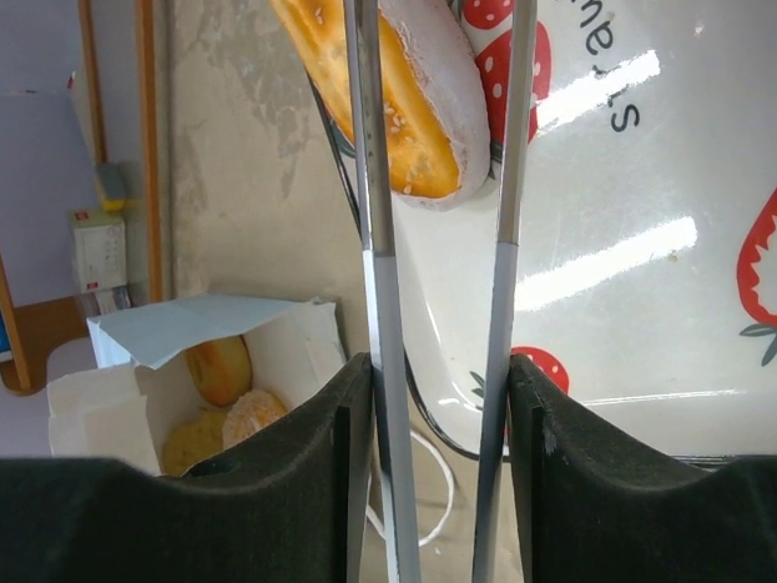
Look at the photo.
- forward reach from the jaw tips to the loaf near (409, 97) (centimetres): 11.7
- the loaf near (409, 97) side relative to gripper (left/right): left
